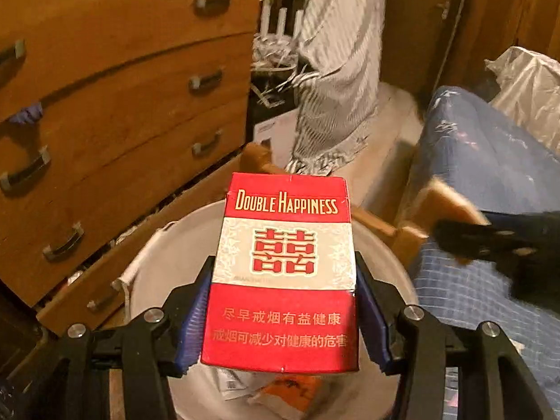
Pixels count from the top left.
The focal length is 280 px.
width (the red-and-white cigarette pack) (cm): 5.0
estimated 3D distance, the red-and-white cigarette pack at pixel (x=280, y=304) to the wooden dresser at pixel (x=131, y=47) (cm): 45.5
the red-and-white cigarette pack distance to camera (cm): 8.6
